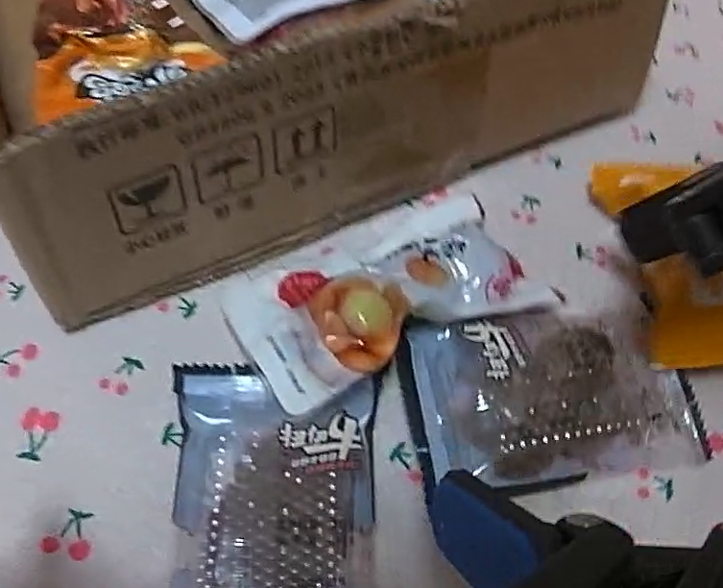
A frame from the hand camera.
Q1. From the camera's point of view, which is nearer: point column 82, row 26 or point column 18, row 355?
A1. point column 18, row 355

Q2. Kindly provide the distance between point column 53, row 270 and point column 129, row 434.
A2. ~50mm

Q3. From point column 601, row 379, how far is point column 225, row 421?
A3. ~104mm

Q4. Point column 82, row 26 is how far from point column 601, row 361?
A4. ~214mm

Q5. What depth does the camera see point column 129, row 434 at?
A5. ~188mm

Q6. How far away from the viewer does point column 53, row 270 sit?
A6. ~180mm

